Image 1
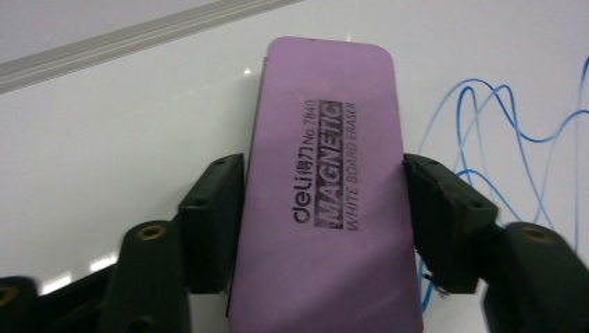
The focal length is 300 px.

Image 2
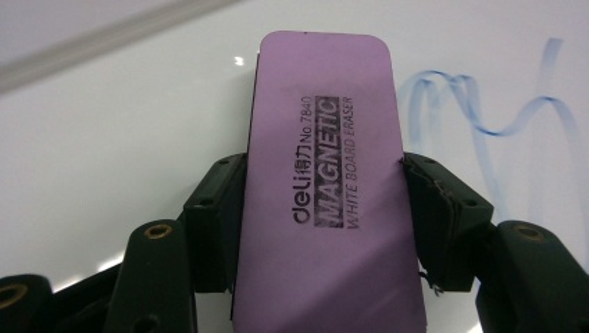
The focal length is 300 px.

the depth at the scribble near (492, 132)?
13.5 centimetres
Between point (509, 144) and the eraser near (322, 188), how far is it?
10.3 centimetres
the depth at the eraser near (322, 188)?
8.3 centimetres
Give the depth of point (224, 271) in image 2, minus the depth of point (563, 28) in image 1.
-10.9 centimetres
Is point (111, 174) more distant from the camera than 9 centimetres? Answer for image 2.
Yep
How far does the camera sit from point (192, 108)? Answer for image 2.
13.7 centimetres
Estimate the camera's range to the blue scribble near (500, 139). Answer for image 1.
14.0 centimetres
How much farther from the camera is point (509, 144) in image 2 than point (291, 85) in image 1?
3.5 centimetres
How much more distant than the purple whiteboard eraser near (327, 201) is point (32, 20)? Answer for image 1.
8.7 centimetres
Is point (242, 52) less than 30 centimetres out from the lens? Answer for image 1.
Yep
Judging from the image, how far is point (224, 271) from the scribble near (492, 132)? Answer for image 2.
13.1 centimetres
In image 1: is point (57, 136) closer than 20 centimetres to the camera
Yep
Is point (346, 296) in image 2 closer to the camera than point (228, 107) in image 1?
Yep
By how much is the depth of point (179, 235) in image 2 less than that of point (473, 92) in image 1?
8.9 centimetres
